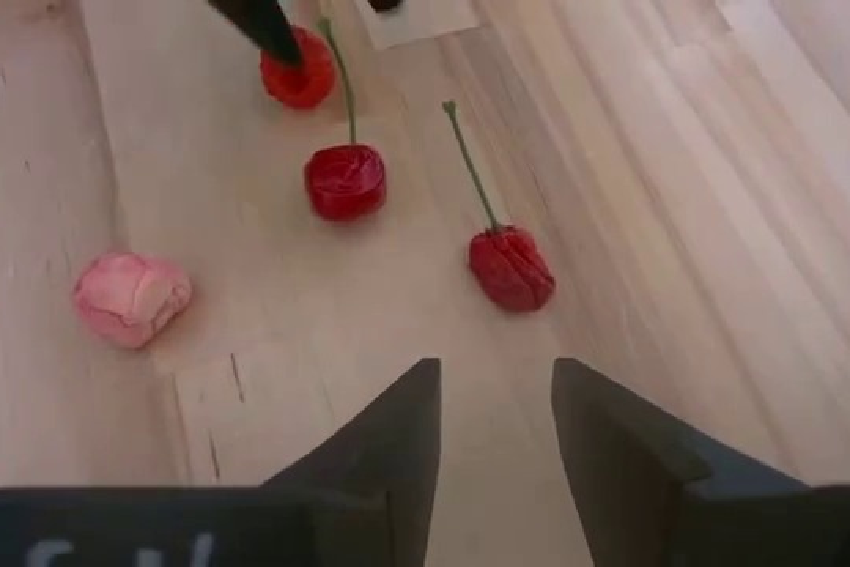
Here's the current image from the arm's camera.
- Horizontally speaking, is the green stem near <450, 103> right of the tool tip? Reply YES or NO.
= NO
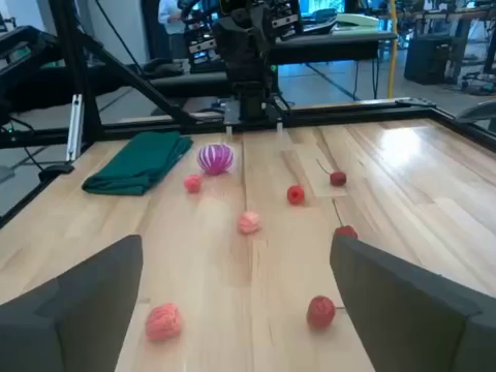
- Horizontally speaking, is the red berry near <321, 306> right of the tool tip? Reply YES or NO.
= YES
